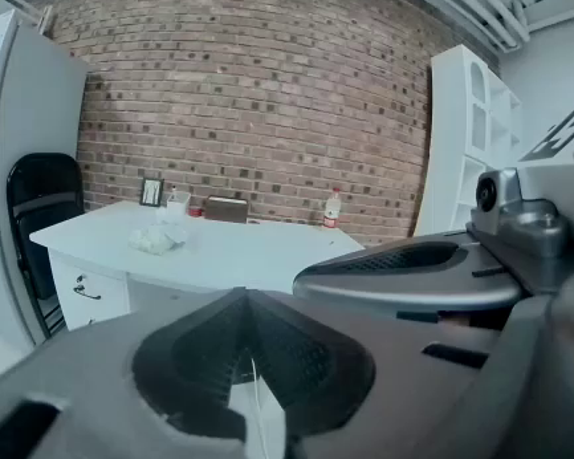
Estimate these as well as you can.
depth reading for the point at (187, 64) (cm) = 71
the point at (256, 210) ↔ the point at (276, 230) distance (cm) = 19
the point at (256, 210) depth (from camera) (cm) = 105
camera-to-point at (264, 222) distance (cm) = 101
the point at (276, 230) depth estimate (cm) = 93
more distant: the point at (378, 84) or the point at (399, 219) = point at (399, 219)
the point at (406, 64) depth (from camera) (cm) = 100
